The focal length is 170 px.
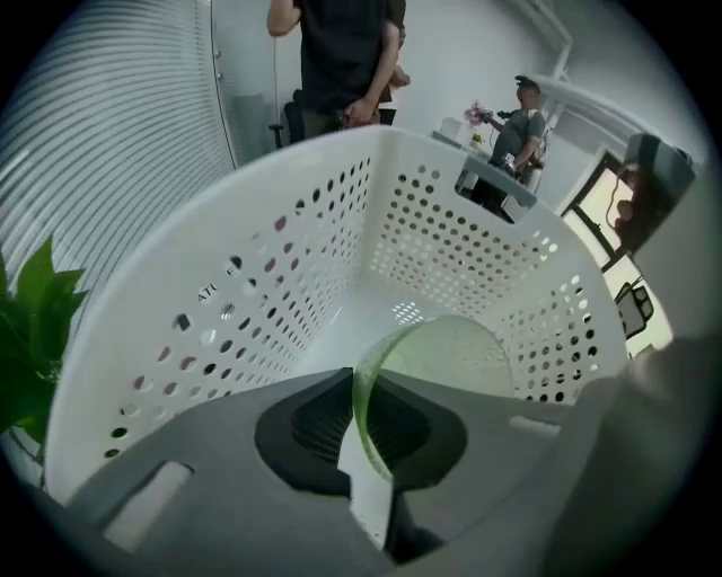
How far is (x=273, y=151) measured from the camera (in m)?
1.144

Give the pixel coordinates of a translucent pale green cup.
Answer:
(452, 353)
